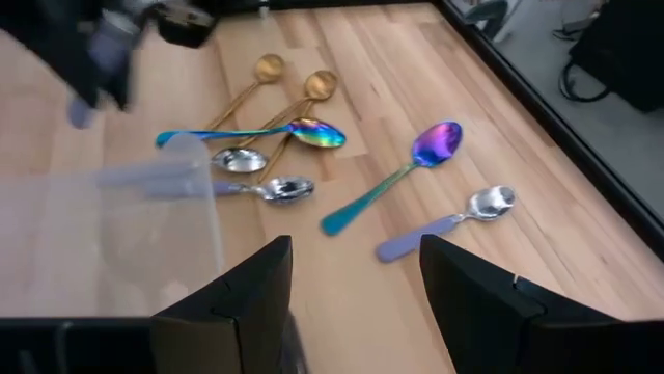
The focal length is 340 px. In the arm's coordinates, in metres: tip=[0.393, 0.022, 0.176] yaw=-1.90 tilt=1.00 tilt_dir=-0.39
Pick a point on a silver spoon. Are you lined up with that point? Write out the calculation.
Silver spoon: at (492, 202)
Where the gripper would land if it went straight down: (317, 356)
Error right in the picture ≈ 0.175 m
Error up in the picture ≈ 0.144 m
Picture right, in the arm's axes = (cos(yaw), sin(yaw)) = (cos(-1.90), sin(-1.90)) = (-0.323, -0.946)
Picture up, in the arm's axes = (-sin(yaw), cos(yaw)) = (0.946, -0.323)
Move = error right × picture right + error up × picture up = 0.175 × (-0.323, -0.946) + 0.144 × (0.946, -0.323) = (0.080, -0.212) m
New position = tip + move = (0.393, 0.022) + (0.080, -0.212) = (0.473, -0.190) m
Length of the move = √(0.080² + (-0.212)²) = 0.227 m
Lined up (within 0.02 m)? 0.227 ≥ 0.02, so no
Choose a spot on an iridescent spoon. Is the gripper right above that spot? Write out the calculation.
Iridescent spoon: at (437, 143)
Where the gripper would land if it went straight down: (317, 356)
Error right in the picture ≈ 0.125 m
Error up in the picture ≈ 0.212 m
Picture right, in the arm's axes = (cos(yaw), sin(yaw)) = (cos(-1.90), sin(-1.90)) = (-0.323, -0.946)
Picture up, in the arm's axes = (-sin(yaw), cos(yaw)) = (0.946, -0.323)
Move = error right × picture right + error up × picture up = 0.125 × (-0.323, -0.946) + 0.212 × (0.946, -0.323) = (0.160, -0.187) m
New position = tip + move = (0.393, 0.022) + (0.160, -0.187) = (0.553, -0.165) m
Length of the move = √(0.160² + (-0.187)²) = 0.246 m
Lined up (within 0.02 m)? 0.246 ≥ 0.02, so no
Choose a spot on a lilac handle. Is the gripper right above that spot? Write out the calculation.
Lilac handle: at (399, 245)
Where the gripper would land if it went straight down: (317, 356)
Error right in the picture ≈ 0.075 m
Error up in the picture ≈ 0.094 m
Picture right, in the arm's axes = (cos(yaw), sin(yaw)) = (cos(-1.90), sin(-1.90)) = (-0.323, -0.946)
Picture up, in the arm's axes = (-sin(yaw), cos(yaw)) = (0.946, -0.323)
Move = error right × picture right + error up × picture up = 0.075 × (-0.323, -0.946) + 0.094 × (0.946, -0.323) = (0.065, -0.101) m
New position = tip + move = (0.393, 0.022) + (0.065, -0.101) = (0.458, -0.079) m
Length of the move = √(0.065² + (-0.101)²) = 0.120 m
Lined up (within 0.02 m)? 0.120 ≥ 0.02, so no
